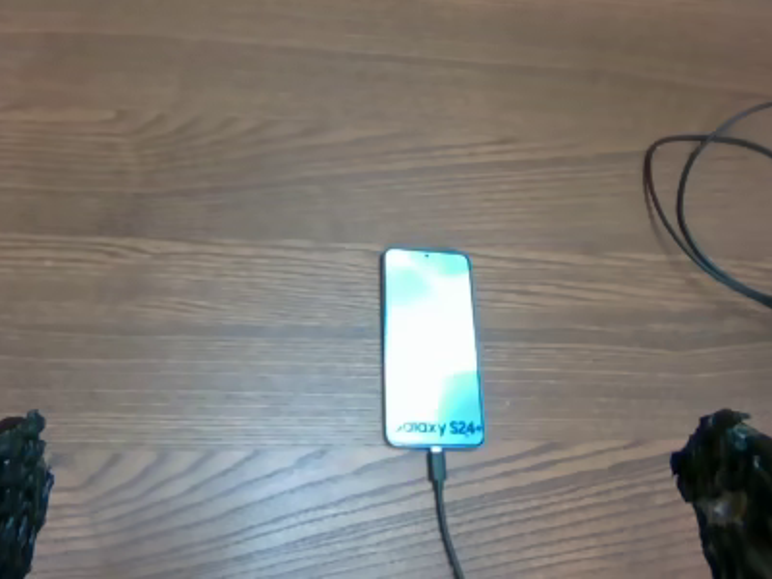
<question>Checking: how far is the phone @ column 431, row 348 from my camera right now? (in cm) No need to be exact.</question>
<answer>49 centimeters</answer>
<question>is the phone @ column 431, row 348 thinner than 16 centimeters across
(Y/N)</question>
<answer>Y</answer>
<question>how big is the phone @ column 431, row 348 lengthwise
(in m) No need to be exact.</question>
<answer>0.16 meters</answer>
